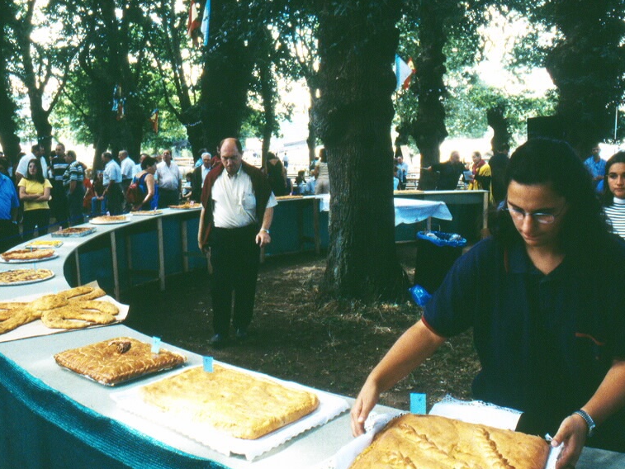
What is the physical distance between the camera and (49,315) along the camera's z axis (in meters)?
3.15

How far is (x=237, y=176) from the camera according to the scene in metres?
5.87

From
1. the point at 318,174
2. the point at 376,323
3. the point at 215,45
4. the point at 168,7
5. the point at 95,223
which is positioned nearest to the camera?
the point at 376,323

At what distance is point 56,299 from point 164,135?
63.4 meters

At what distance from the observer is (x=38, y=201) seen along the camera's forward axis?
966cm

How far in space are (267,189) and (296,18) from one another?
3.88 metres

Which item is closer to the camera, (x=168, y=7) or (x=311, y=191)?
(x=311, y=191)

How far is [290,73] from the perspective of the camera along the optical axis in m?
23.3

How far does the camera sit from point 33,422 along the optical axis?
7.74 ft

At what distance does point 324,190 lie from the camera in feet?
43.5

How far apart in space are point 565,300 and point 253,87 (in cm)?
2358

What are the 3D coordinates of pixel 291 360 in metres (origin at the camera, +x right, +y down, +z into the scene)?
(-0.20, 1.22, 5.78)

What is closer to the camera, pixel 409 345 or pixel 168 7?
pixel 409 345

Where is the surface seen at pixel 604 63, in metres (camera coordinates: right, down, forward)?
(8.77, -5.12, 18.11)

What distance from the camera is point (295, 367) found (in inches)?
220

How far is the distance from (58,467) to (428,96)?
18.3 metres

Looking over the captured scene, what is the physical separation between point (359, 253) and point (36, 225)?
19.4 ft

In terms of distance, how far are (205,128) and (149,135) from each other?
136 feet

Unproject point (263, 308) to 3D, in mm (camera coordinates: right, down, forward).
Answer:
(-631, 955, 7712)

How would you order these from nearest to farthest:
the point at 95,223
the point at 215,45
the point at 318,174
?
the point at 95,223
the point at 215,45
the point at 318,174

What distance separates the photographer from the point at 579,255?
178 centimetres

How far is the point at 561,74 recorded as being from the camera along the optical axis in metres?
18.8

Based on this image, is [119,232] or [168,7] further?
[168,7]
